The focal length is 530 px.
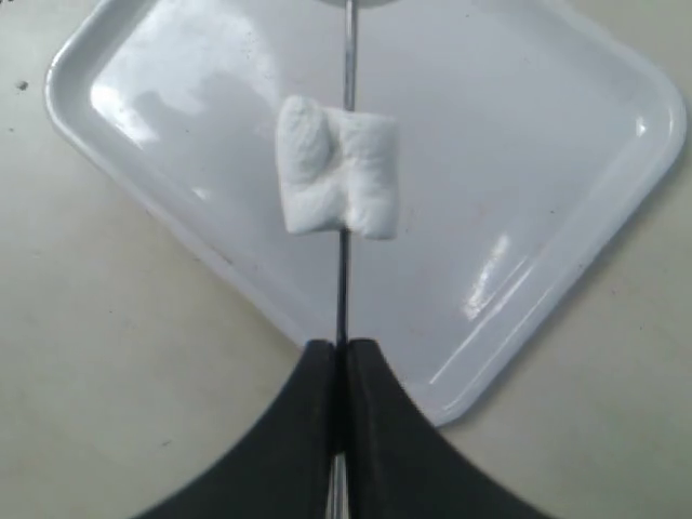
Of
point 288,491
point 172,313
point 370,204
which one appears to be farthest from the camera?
point 172,313

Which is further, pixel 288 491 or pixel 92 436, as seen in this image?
pixel 92 436

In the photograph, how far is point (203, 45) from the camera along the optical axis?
0.884ft

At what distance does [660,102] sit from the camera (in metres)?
0.231

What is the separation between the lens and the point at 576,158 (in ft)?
0.784

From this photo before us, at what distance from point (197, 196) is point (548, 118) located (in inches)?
6.67

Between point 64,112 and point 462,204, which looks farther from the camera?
point 64,112

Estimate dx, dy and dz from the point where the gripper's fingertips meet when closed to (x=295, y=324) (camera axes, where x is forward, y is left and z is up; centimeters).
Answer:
(12.8, 2.2, -0.9)

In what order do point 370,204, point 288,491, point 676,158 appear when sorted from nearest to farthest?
point 288,491 → point 370,204 → point 676,158

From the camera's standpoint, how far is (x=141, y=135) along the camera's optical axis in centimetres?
27.0

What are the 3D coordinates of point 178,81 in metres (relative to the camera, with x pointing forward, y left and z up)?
(0.270, 0.083, 0.078)

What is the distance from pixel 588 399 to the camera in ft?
0.762

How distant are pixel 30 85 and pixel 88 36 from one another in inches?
1.69

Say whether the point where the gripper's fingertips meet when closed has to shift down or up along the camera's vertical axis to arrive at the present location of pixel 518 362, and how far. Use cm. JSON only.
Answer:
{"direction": "down", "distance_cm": 2.4}

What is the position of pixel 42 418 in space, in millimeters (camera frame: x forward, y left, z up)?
(265, 149, -90)

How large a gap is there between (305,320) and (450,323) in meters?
0.067

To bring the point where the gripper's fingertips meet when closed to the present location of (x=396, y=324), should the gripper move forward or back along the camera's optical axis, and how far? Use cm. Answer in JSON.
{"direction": "forward", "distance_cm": 12.3}

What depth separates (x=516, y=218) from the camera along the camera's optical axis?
0.240 m

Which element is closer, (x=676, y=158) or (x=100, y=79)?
(x=676, y=158)

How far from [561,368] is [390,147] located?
0.174m

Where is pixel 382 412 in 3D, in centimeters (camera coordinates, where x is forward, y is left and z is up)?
(8.6, -0.6, -2.8)

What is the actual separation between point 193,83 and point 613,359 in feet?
0.770

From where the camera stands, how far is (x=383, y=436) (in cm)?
7.9

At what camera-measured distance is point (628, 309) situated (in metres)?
0.233

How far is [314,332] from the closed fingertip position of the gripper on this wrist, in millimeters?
129

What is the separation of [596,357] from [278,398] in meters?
0.189

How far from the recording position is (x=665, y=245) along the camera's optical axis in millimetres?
233
